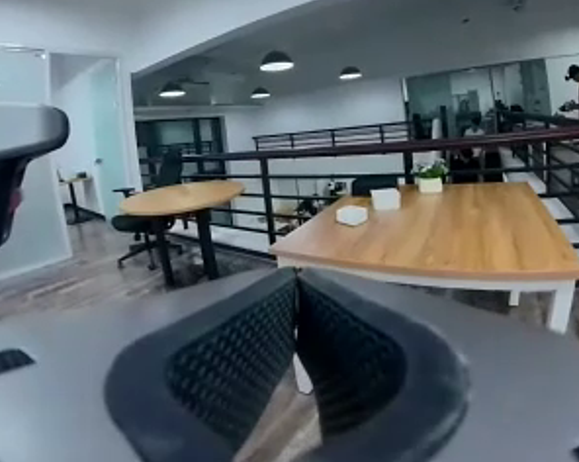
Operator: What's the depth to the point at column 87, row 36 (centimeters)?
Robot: 267.3cm
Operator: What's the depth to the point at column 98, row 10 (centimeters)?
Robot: 265.0cm
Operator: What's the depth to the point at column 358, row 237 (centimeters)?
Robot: 114.0cm
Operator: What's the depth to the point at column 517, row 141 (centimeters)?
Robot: 150.0cm
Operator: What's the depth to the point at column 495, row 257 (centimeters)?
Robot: 80.3cm
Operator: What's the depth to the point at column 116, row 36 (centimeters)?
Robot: 293.9cm
